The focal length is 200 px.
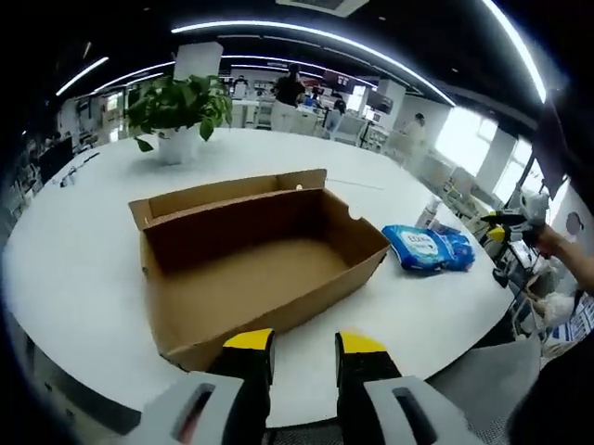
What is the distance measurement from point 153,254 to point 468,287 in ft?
2.108

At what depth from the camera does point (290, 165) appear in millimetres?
609

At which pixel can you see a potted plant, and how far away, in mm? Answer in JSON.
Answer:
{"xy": [182, 108], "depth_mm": 337}

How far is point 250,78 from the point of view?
3.797m

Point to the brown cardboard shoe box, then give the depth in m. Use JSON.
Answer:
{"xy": [259, 254], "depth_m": 0.303}

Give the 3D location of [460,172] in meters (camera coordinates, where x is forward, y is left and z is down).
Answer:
(2.454, -2.702, -1.201)

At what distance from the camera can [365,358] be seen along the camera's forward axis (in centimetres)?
7.0

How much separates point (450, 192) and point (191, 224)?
10.647 feet

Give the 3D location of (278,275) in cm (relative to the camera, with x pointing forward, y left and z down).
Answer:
(28.2, 3.9, 5.0)

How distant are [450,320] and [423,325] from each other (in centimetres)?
8.4

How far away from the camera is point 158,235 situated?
19.1 cm

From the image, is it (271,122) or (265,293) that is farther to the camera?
(271,122)

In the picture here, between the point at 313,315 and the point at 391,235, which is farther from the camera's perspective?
the point at 391,235

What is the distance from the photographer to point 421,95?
355.0 centimetres

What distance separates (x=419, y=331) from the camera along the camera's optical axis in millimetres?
256

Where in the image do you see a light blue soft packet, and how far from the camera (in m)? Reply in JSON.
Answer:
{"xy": [429, 247], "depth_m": 0.372}

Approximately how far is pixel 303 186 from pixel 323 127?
2.730 m

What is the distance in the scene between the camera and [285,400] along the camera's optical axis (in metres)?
0.160

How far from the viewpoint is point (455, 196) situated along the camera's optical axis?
2.243 m

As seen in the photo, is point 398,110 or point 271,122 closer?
point 271,122
